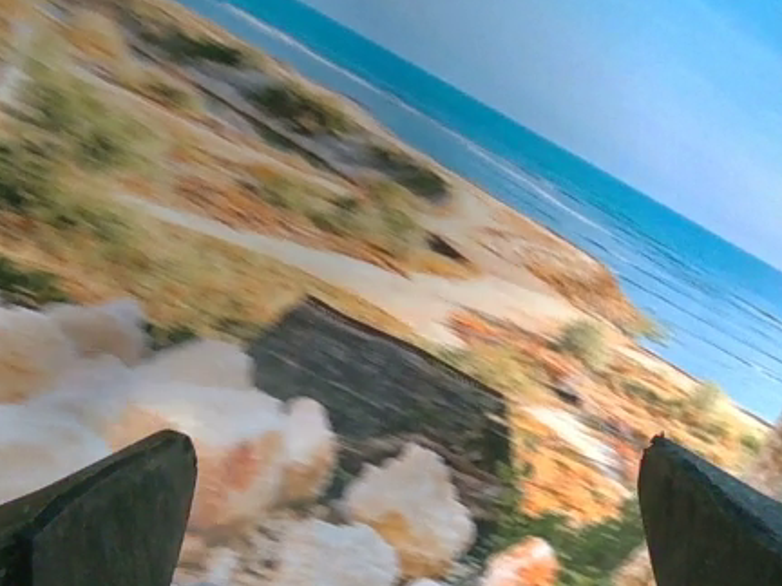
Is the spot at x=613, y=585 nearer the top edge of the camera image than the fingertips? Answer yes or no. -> no
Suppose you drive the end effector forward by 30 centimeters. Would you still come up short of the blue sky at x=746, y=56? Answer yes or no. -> no
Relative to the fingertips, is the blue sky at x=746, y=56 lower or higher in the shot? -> higher
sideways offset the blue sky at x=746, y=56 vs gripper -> 10 centimeters to the right
